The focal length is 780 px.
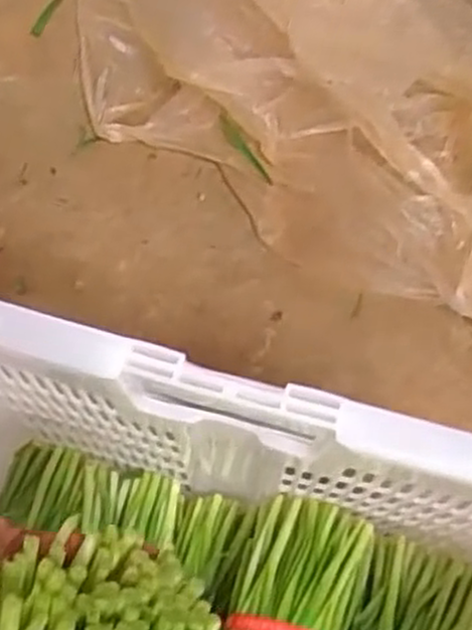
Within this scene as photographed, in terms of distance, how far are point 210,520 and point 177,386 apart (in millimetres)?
259

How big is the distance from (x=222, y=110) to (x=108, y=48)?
6.20 inches

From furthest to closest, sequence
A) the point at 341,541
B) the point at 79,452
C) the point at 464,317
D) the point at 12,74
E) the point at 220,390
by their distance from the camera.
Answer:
the point at 12,74, the point at 464,317, the point at 79,452, the point at 341,541, the point at 220,390

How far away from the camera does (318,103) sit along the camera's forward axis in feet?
2.634

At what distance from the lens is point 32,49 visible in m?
0.890

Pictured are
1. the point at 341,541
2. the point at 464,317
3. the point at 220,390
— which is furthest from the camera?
the point at 464,317

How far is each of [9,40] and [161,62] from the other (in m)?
0.202

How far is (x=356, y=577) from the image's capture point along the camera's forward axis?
0.529m

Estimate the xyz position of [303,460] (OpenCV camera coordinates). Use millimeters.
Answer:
(38, 82, 445)

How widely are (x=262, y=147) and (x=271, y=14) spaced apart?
13.9 cm

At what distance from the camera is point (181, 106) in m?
0.812

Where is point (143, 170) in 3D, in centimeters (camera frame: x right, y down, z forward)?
(-9.8, -15.4, 83.1)

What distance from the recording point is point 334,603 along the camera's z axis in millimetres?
521

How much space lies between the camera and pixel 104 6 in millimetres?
858

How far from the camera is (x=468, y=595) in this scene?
20.36 inches

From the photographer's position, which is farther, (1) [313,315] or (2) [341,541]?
(1) [313,315]

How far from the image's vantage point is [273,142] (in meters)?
0.790

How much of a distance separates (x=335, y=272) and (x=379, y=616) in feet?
1.121

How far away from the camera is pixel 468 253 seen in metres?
0.765

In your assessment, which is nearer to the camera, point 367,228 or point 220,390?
point 220,390

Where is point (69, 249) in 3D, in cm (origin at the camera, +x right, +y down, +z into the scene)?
(-16.9, -6.7, 79.9)

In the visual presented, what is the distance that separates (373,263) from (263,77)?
21.8cm

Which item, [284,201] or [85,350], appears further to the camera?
[284,201]
